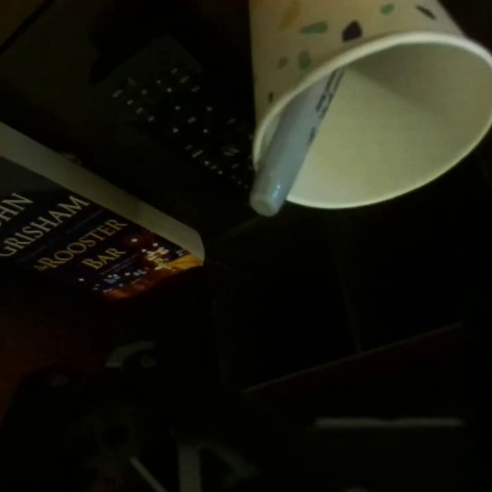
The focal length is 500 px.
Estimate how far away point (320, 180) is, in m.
0.213
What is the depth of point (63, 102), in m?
0.291
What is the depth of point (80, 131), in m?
0.312
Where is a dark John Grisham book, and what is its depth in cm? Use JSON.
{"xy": [31, 232], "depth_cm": 34.7}
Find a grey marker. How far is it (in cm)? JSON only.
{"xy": [296, 143], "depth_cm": 18.0}
